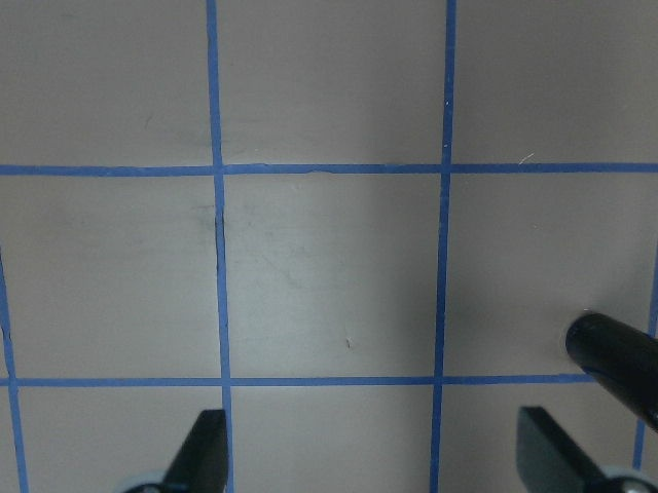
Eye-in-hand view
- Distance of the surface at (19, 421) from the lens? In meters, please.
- Depth: 0.544 m.
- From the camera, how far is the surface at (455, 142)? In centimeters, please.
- I'd estimate 50.1 cm.
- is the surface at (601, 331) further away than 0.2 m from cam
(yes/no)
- Yes
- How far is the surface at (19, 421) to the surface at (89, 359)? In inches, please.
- About 4.6 in, straight-line.
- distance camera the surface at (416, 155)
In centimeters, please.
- It's 50.2 cm away.
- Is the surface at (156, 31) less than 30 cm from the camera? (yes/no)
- No
